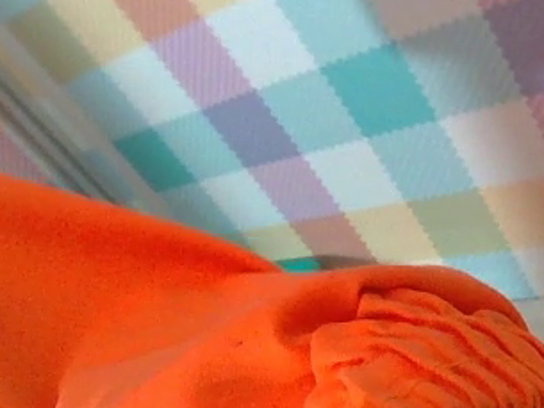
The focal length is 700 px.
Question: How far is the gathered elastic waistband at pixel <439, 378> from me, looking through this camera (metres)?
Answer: 0.08m

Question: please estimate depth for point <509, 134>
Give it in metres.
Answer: 0.62m

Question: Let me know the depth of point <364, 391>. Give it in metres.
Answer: 0.08m

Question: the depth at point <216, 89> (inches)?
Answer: 30in

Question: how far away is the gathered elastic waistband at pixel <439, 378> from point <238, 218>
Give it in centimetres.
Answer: 82cm

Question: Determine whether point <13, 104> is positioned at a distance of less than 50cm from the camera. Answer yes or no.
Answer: No

